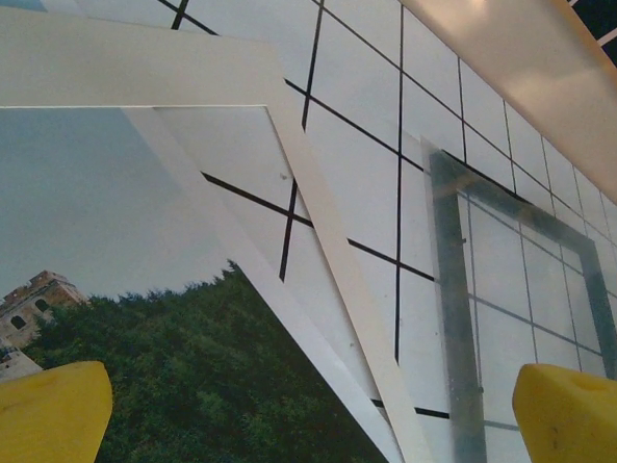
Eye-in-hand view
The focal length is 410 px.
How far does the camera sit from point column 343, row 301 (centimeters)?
About 26.2 cm.
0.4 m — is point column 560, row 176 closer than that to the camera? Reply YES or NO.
NO
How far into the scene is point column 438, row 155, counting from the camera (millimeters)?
Roughly 391 mm from the viewpoint.
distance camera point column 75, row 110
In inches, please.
The depth is 7.6 in.
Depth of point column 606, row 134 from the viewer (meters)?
Around 0.588 m.
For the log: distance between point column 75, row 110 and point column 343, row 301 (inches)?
Around 7.1 in, point to point.
